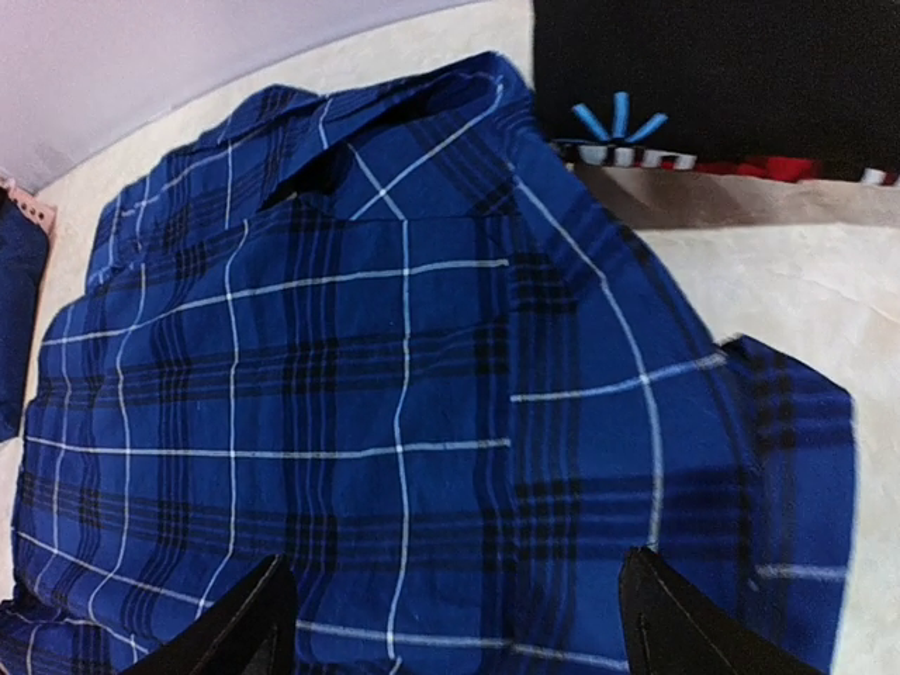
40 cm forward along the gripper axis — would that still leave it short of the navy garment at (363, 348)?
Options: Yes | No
No
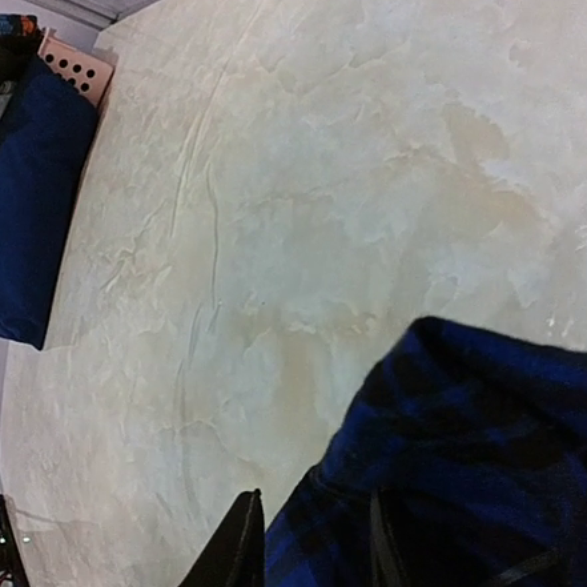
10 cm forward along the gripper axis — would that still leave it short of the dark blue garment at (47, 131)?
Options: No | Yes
Yes
